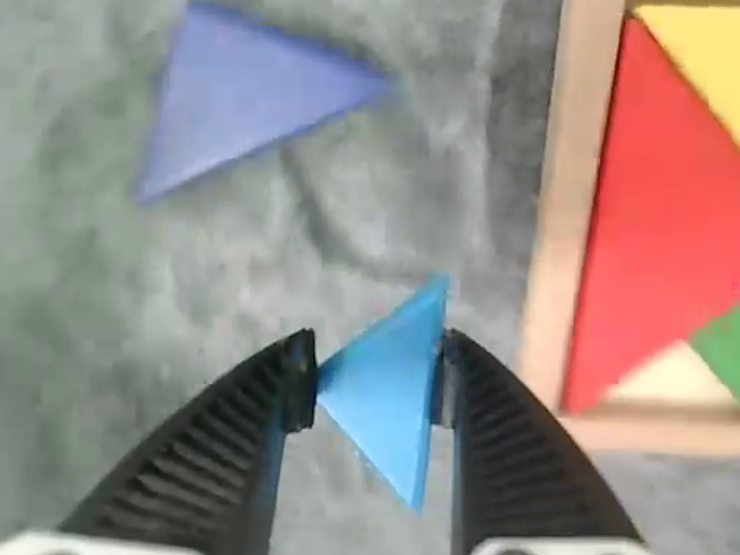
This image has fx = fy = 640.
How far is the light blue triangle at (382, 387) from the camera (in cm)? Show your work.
Actual size ~ 2.3 cm
Endpoints: (317, 380), (434, 394)
Size in pixels = sqrt((434 - 317)**2 + (394 - 380)**2) = 118 px
Depth = focal length * actual size / size in pixels = 640 * 2.3 / 118 = 12.5 cm
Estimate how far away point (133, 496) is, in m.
0.083
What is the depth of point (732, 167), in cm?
13.6
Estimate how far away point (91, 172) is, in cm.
15.4
